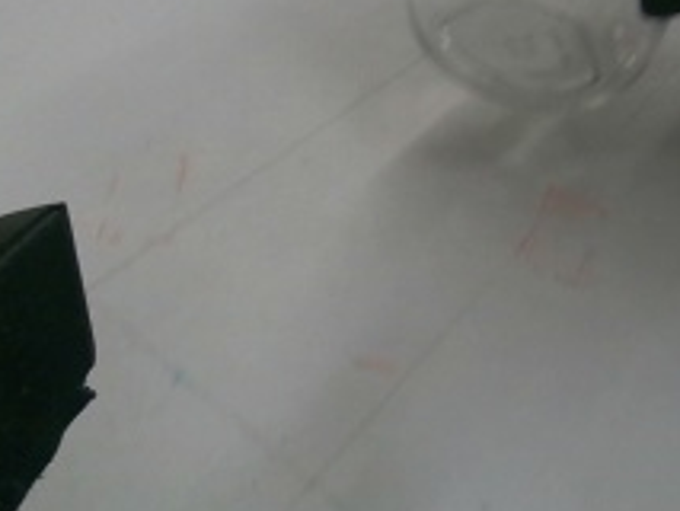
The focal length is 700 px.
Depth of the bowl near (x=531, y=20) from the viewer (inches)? about 13.2 in
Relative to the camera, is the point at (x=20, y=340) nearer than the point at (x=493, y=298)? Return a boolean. true
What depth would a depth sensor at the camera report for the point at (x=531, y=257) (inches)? about 9.4 in
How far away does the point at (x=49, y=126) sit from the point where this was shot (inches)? about 9.9 in
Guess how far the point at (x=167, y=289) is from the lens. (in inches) about 8.4 in
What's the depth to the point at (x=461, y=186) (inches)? about 10.1 in
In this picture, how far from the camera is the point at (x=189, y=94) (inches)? about 10.7 in
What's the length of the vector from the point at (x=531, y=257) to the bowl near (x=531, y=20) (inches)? about 5.9 in
